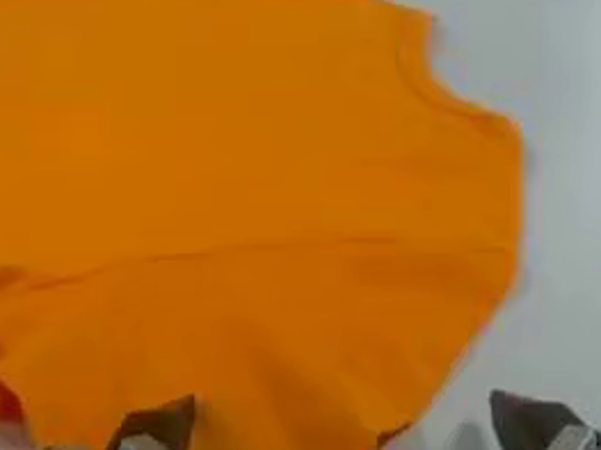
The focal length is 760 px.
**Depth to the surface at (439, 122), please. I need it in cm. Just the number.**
39.9

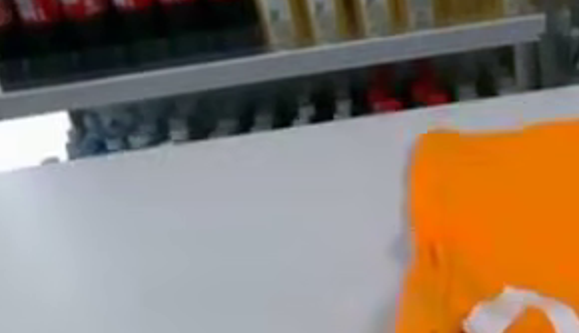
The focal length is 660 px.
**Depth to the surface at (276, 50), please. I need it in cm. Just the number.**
105.0

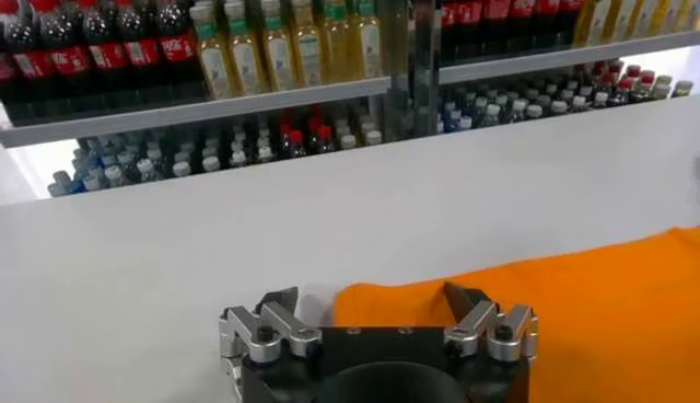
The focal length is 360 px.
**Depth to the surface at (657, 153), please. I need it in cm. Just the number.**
34.4

